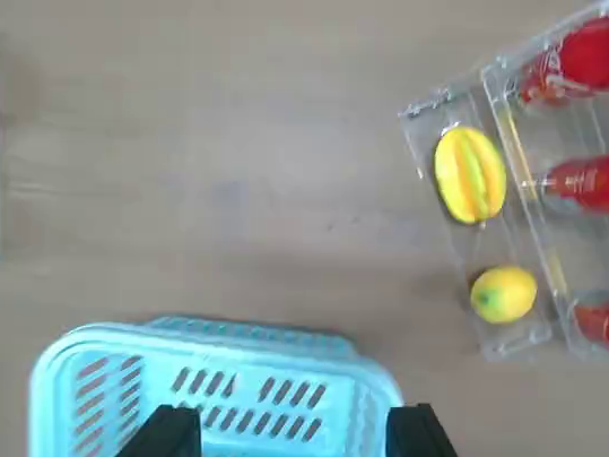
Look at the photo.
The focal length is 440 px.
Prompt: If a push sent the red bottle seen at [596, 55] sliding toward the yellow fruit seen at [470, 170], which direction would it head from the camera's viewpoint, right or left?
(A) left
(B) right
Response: A

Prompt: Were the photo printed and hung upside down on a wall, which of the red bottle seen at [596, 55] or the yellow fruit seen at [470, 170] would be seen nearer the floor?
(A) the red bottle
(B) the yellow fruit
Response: A

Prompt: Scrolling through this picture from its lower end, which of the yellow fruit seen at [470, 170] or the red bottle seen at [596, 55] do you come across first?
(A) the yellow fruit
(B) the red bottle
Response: A

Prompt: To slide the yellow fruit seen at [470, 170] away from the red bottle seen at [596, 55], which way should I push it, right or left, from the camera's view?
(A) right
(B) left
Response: B

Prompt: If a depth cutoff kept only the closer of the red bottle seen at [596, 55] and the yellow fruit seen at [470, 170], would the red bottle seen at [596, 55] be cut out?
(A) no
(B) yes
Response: A

